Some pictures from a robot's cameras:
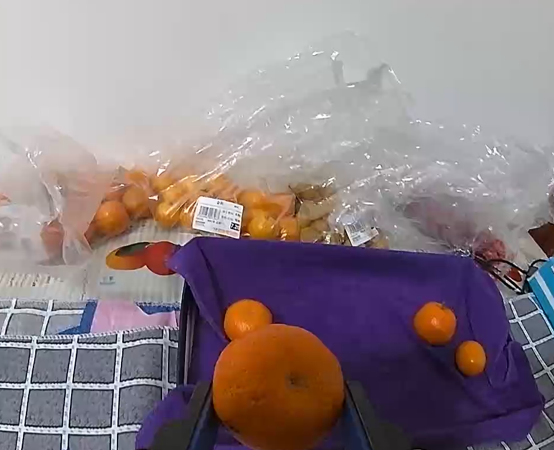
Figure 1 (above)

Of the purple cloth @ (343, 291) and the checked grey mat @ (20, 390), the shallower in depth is the checked grey mat.
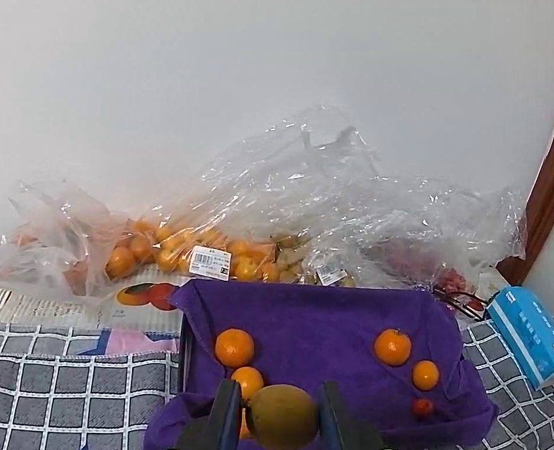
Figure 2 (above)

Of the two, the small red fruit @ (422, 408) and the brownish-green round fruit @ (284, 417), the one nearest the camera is the brownish-green round fruit.
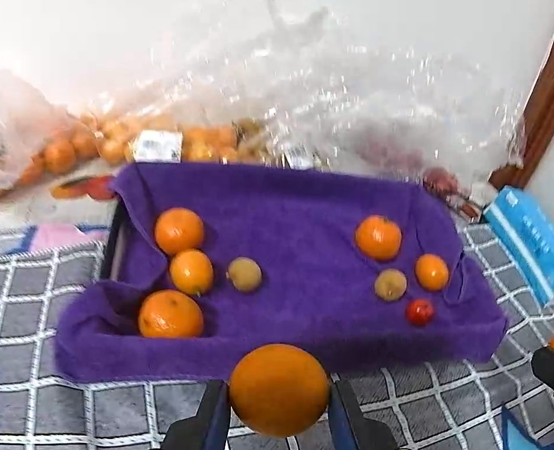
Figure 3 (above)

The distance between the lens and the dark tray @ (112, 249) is 25.7 cm.
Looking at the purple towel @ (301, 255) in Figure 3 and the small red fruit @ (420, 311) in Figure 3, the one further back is the purple towel.
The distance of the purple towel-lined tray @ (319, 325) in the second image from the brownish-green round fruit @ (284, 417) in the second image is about 33.0 cm.
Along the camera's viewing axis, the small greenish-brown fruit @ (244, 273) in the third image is 26.8 cm out.
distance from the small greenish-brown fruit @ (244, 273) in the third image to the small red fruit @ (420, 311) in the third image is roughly 14.7 cm
